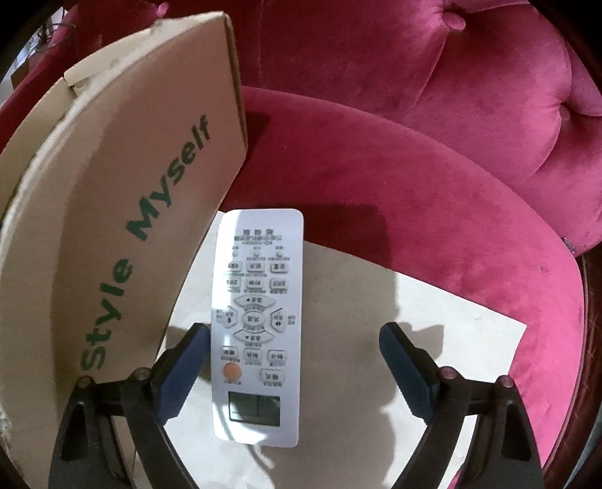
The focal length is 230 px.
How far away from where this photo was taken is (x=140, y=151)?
0.209ft

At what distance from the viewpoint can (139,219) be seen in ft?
0.26

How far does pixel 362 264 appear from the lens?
0.14 m

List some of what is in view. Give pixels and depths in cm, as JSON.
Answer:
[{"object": "white remote control", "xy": [260, 324], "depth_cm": 11.1}]

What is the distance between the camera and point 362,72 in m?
0.17

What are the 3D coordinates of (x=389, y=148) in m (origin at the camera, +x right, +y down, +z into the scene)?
(0.083, -0.101, 0.180)

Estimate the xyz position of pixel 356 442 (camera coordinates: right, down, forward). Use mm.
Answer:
(37, 114, 108)

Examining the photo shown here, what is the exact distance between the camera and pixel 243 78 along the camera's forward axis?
216 millimetres

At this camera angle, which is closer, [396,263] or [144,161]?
[144,161]

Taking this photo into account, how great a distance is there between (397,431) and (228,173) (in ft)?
0.67

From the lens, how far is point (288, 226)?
0.12 meters

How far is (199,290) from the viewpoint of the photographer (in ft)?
0.44

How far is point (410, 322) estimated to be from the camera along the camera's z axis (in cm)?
12.7

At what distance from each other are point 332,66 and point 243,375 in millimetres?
278

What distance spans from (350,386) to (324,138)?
0.19 m

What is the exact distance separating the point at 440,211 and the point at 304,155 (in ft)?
0.39

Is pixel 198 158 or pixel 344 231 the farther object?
pixel 344 231

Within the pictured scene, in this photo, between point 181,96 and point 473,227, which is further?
point 473,227
